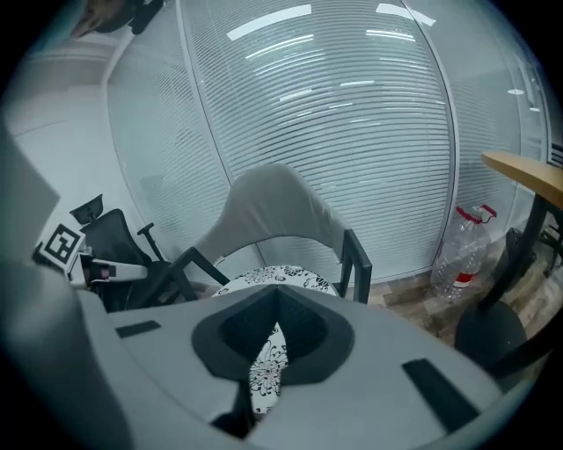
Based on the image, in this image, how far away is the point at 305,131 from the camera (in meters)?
0.45

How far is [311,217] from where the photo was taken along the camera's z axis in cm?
42.2

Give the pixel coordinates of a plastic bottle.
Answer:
(462,250)

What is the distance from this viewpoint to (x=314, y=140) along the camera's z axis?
0.45 metres

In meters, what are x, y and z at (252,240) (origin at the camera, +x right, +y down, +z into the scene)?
(-0.111, 0.065, 0.496)

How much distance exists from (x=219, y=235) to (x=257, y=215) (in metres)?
0.16

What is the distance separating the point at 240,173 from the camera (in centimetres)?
57.0

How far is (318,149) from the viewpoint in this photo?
0.46 m

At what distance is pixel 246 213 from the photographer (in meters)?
0.47

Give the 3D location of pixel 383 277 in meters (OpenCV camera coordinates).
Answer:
(0.645, 0.343, 0.687)

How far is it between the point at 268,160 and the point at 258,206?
0.708ft

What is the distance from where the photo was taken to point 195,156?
0.56 meters

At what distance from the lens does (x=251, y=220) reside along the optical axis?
475mm
